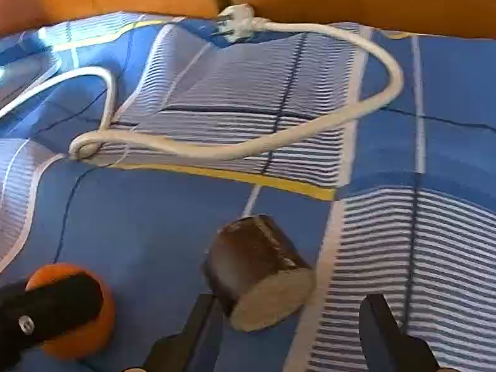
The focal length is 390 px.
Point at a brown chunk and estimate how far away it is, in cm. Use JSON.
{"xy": [260, 274], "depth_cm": 12.3}
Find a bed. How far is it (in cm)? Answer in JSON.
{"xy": [488, 264], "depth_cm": 13.8}
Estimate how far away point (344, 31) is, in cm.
23.7
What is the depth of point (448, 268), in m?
0.140
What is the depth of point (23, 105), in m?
0.295
